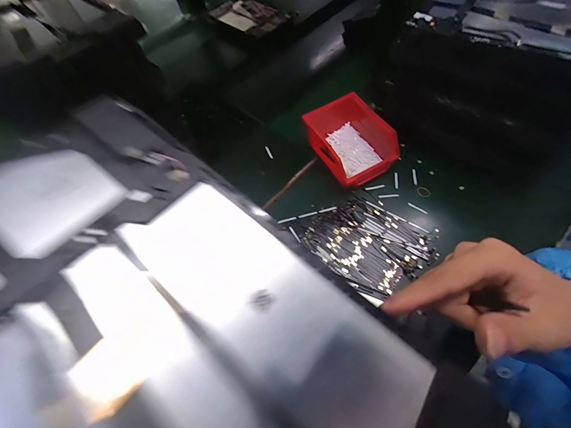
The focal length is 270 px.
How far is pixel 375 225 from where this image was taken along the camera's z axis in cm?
43.3

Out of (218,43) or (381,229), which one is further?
(218,43)

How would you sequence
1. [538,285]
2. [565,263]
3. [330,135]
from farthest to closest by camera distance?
[330,135], [565,263], [538,285]

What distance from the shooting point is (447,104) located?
39.5cm

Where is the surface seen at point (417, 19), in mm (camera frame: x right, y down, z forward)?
(176, -259, 362)

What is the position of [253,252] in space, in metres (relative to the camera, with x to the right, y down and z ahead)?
(-0.014, 0.018, 0.122)

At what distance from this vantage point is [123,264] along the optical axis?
0.346 ft

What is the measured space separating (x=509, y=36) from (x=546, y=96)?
125 mm

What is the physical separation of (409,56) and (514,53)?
0.390ft

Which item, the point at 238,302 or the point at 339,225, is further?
the point at 339,225

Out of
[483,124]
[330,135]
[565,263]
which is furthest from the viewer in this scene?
[330,135]

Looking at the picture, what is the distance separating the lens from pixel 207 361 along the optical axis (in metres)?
0.097

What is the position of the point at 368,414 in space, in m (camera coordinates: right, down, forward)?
(0.031, 0.076, 0.102)

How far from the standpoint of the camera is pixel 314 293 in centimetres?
11.8

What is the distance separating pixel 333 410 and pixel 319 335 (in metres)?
0.026

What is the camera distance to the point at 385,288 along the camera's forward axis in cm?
38.3

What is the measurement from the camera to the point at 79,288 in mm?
97

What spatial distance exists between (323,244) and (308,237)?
0.026 meters

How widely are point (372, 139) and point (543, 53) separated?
0.753ft

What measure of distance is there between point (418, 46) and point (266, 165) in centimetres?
29.3

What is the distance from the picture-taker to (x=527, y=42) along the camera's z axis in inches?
12.40

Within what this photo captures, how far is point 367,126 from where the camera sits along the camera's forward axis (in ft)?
1.567

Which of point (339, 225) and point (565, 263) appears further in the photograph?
point (339, 225)
